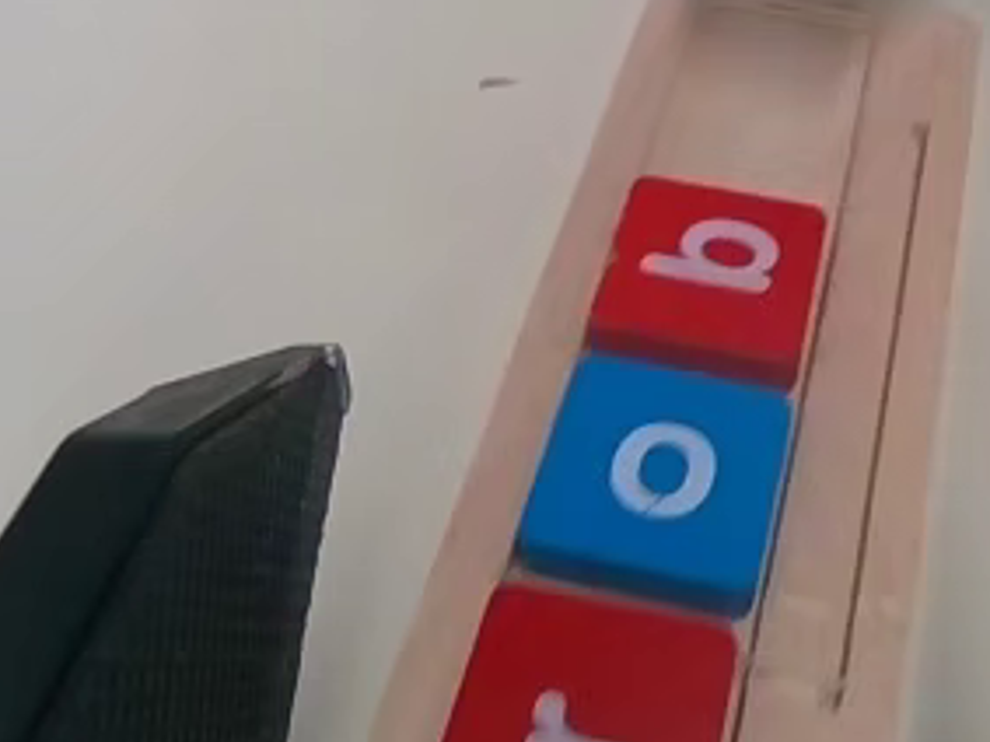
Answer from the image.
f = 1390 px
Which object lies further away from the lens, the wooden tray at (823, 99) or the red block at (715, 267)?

Depth comparison of the wooden tray at (823, 99) and the red block at (715, 267): the farther is the wooden tray.

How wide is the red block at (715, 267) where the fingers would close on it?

To grasp the red block at (715, 267), the gripper must open about 3.0 centimeters.

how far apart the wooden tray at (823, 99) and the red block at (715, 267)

Measured in 3D, the distance from the wooden tray at (823, 99) to the red block at (715, 267) is 5.1 centimeters.

